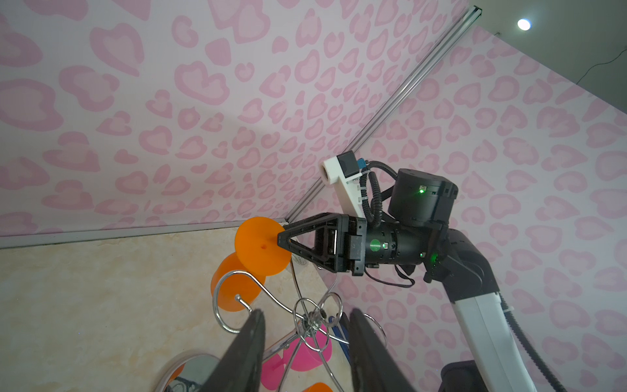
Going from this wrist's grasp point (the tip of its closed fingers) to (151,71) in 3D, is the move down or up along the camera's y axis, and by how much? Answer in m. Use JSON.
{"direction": "up", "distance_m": 0.235}

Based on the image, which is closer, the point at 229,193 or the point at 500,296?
the point at 500,296

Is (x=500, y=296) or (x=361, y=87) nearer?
(x=500, y=296)

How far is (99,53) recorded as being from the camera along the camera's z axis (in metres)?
0.298

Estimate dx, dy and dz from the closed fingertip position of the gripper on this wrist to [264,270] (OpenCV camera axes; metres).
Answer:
(-0.048, 0.032, 0.165)

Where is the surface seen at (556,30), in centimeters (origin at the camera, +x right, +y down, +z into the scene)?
(203.8, -125.0, 177.5)

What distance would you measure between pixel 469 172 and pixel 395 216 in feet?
1.873

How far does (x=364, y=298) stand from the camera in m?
0.857

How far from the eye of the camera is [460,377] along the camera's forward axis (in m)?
0.373

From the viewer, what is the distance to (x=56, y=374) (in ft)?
1.041

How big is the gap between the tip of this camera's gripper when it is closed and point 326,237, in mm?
180

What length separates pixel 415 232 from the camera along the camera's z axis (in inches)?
11.66

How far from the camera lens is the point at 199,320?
48.9 centimetres

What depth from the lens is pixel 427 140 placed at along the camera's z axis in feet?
2.483

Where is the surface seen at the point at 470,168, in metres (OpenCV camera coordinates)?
(0.522, -0.082, 0.692)

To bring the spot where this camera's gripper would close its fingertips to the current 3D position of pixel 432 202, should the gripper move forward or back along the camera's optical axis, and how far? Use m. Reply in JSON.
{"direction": "forward", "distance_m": 0.178}

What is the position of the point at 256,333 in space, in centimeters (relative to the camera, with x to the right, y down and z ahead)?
(-1.7, 4.6, 7.9)

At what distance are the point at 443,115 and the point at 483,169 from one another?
206mm

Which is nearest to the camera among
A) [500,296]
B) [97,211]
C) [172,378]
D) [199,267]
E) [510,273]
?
[500,296]

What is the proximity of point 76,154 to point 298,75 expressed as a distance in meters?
0.443

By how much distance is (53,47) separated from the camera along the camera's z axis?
27.1 centimetres

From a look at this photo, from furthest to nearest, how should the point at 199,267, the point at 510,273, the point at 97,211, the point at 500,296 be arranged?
the point at 510,273 → the point at 199,267 → the point at 97,211 → the point at 500,296

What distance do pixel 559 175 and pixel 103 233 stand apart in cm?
114.1

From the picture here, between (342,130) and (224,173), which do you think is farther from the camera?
(342,130)

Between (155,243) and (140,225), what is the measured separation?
0.065m

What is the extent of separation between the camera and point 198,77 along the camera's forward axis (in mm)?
392

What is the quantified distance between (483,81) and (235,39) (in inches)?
29.06
